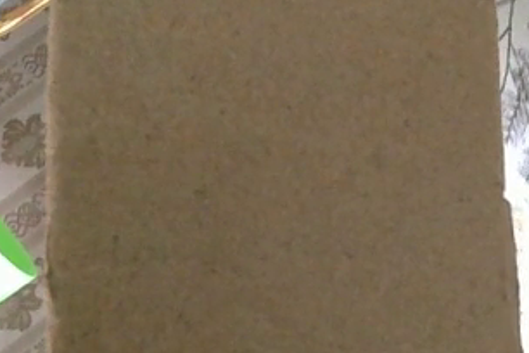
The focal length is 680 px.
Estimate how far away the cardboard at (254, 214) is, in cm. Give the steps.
Actual size ≈ 4.1 cm
Edges: (50, 214), (510, 214)
Apparent size = 510 - 50 = 460 px
Depth = focal length × actual size / apparent size = 680 × 4.1 / 460 = 6.1 cm
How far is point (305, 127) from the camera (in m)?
0.06
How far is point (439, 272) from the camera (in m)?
0.06
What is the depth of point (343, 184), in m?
0.06
